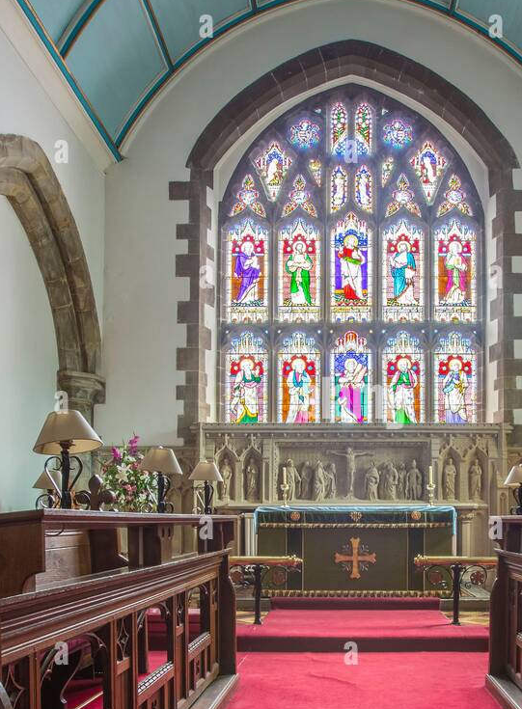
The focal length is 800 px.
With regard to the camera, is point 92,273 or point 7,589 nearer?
point 7,589

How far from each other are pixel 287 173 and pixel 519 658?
25.5ft

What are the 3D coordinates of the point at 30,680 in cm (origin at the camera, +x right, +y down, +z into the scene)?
(-55, 78, 192)

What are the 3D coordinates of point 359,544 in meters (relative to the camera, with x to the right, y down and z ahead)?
(0.89, 1.73, 7.10)

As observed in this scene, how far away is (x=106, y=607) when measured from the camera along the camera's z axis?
246 centimetres

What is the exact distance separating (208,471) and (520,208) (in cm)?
515

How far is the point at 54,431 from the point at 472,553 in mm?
6165

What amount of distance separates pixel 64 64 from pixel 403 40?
4266 millimetres

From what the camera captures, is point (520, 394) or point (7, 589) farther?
point (520, 394)

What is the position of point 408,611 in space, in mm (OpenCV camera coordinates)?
(1267, 2214, 6638)

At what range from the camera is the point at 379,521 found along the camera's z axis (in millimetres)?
7119

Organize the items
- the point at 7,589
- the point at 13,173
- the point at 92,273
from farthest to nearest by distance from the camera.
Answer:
the point at 92,273, the point at 13,173, the point at 7,589

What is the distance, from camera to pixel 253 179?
10.7 metres

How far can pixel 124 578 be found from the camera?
2.85 meters

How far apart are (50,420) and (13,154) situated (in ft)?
14.6

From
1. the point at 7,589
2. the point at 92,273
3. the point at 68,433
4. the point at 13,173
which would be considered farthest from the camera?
the point at 92,273

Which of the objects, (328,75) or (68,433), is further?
(328,75)

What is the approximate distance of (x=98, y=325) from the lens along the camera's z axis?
975cm

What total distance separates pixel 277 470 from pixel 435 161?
4542 millimetres

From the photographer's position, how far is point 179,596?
364 centimetres

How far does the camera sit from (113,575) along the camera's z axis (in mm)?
2885

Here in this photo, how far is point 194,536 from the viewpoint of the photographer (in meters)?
8.79

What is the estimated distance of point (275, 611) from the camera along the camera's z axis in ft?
22.2
